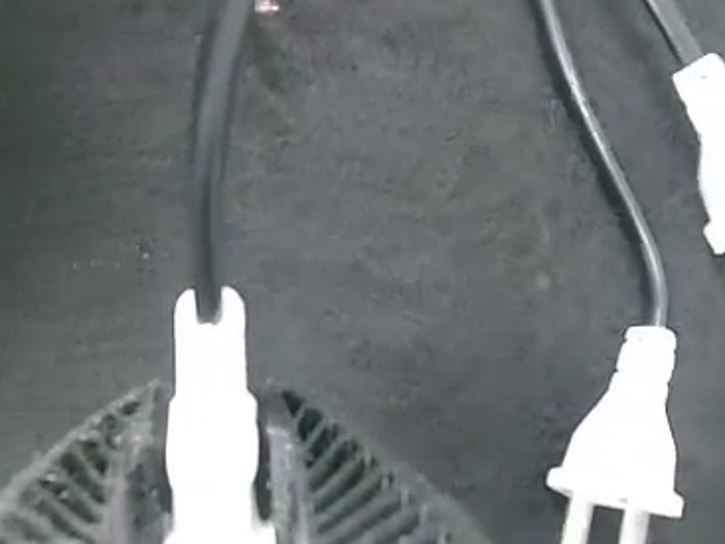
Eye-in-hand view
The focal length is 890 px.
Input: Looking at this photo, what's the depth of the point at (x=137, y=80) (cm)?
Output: 19.4
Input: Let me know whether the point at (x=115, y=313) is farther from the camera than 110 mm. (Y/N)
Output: Y
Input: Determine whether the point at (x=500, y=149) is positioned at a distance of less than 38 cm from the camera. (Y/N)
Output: Y
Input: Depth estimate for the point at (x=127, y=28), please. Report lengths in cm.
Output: 19.5
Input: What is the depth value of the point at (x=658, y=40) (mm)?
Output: 210
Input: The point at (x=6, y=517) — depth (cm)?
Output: 9.6
